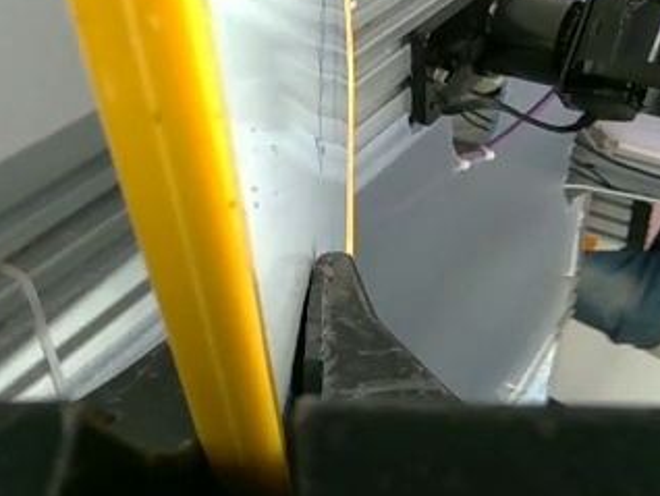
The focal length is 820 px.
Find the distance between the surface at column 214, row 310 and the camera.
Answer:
The camera is 61 mm from the surface at column 214, row 310.
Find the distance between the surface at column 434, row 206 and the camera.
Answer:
The camera is 611 mm from the surface at column 434, row 206.
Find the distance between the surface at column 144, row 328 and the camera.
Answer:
The camera is 376 mm from the surface at column 144, row 328.
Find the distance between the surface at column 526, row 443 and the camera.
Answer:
The camera is 34 mm from the surface at column 526, row 443.
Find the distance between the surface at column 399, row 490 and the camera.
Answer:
The camera is 33 mm from the surface at column 399, row 490.
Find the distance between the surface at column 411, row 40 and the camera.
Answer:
The camera is 499 mm from the surface at column 411, row 40.
